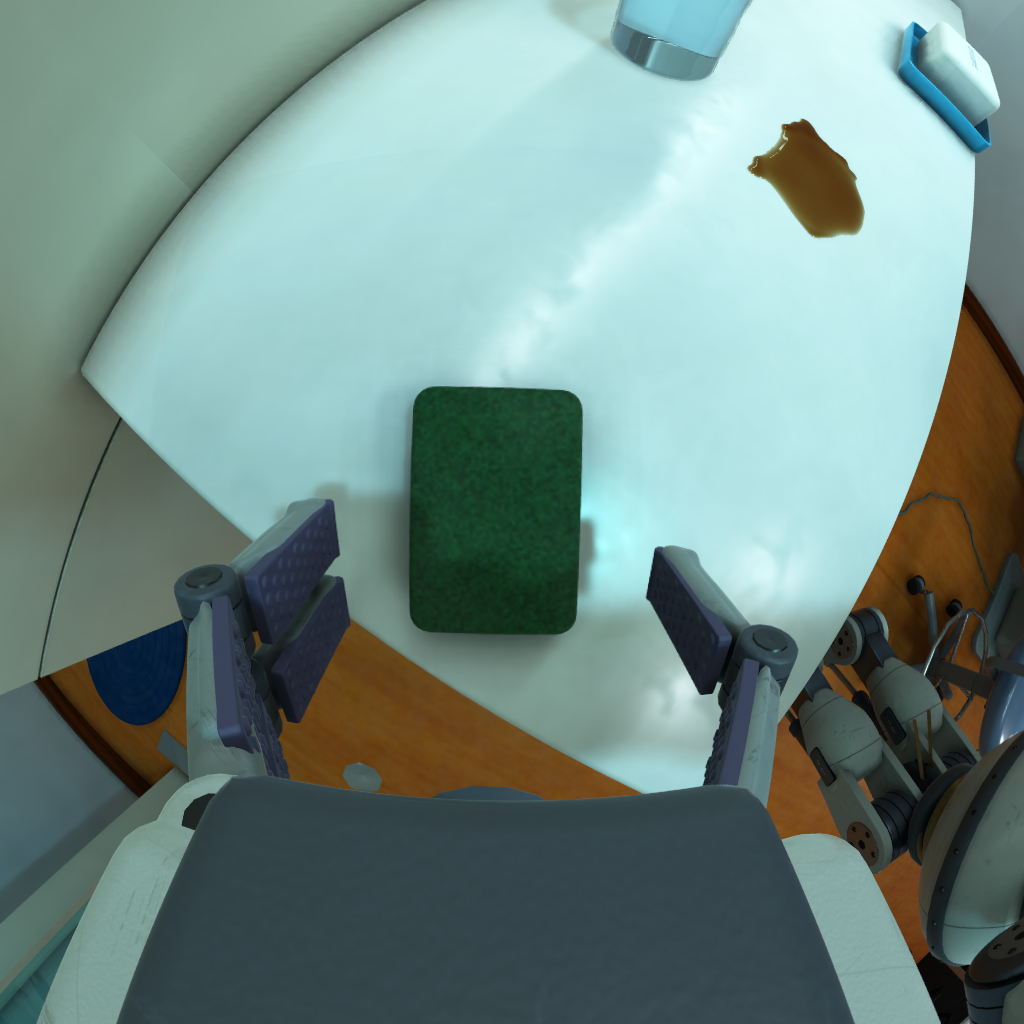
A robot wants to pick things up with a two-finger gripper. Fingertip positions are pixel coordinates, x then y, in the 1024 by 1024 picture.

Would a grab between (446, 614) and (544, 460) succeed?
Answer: No

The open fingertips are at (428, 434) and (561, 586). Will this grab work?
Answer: No

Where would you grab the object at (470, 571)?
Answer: [[394, 509], [594, 511]]

